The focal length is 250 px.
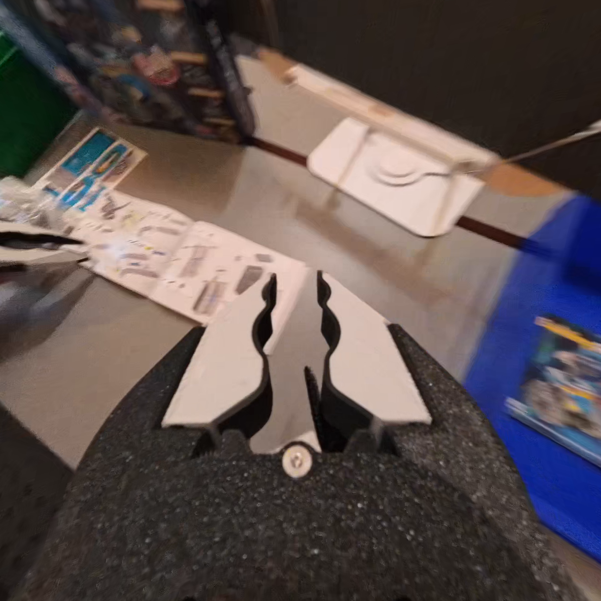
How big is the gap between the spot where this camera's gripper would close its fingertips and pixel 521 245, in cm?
33.5

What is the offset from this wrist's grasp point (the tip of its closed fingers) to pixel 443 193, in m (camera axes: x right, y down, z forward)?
(0.200, -0.134, 0.199)

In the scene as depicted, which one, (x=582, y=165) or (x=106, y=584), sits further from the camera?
(x=582, y=165)

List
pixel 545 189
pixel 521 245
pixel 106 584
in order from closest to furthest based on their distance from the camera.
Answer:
1. pixel 106 584
2. pixel 545 189
3. pixel 521 245

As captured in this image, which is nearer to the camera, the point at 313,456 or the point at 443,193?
the point at 313,456

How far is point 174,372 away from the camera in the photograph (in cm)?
7.6

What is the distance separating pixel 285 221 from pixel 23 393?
1.342ft

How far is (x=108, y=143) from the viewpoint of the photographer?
442 mm

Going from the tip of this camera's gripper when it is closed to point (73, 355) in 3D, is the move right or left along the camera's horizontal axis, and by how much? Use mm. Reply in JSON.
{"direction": "left", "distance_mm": 299}

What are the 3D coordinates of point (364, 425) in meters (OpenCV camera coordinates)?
(0.017, 0.032, 0.065)

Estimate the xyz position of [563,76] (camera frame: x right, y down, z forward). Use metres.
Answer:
(0.168, -0.142, 0.161)

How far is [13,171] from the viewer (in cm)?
42.1

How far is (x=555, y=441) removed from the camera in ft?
0.833

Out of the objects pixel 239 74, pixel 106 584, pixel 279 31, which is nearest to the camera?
pixel 106 584

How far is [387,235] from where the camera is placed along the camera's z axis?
34.4 centimetres

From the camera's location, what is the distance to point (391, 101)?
224 millimetres

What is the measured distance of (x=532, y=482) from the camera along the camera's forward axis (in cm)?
24.6

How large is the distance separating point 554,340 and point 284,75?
40.3 centimetres

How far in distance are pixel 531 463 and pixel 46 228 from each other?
672 mm

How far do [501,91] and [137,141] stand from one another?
51.4 centimetres

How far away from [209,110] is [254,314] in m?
0.399

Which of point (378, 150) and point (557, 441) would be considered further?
point (378, 150)

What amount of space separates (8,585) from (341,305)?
1.411 feet

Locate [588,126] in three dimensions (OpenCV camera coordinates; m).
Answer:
(0.189, -0.114, 0.166)

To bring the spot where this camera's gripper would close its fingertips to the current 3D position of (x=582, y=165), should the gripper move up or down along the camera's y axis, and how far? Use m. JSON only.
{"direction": "up", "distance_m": 0.080}

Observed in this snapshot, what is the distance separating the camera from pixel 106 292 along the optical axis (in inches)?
14.02

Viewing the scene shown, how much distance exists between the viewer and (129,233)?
37.2 centimetres
